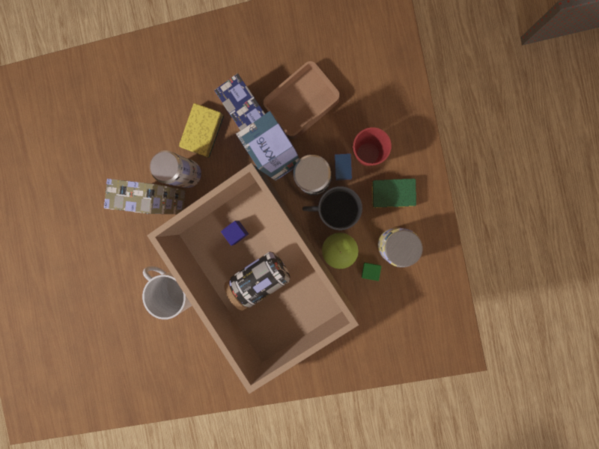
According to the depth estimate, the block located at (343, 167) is 78 cm from the camera.
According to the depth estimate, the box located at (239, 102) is 75 cm from the camera.
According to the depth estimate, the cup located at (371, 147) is 80 cm from the camera.
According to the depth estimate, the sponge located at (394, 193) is 78 cm from the camera.
